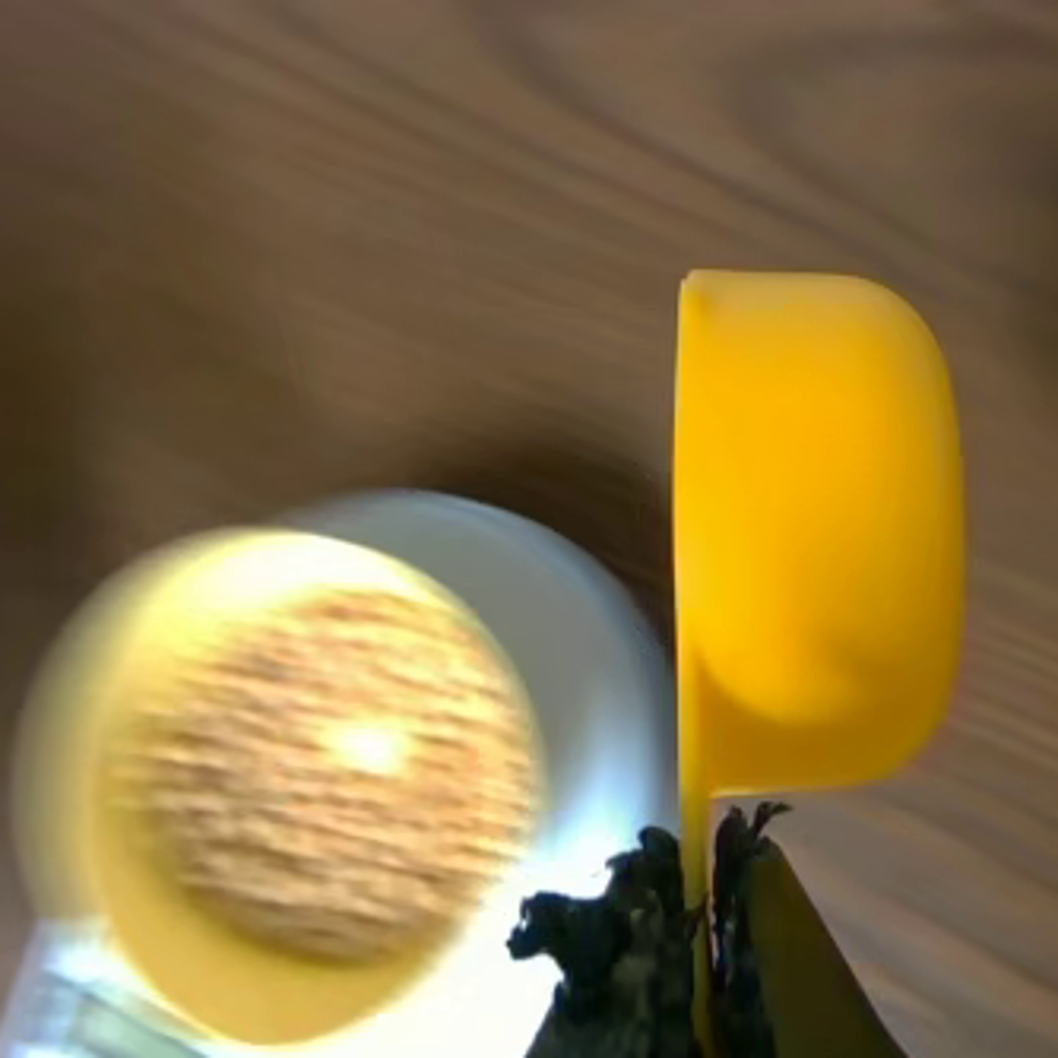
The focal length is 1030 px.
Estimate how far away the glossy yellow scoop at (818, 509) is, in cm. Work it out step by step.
Real size: about 5.4 cm
Opposite edges: (818, 277), (818, 787)
Size in pixels = 787 - 277 = 510 px
Depth = focal length * real size / size in pixels = 1030 * 5.4 / 510 = 10.9 cm
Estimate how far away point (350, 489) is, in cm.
33.2
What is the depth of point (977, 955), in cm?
29.3
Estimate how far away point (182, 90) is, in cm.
35.4
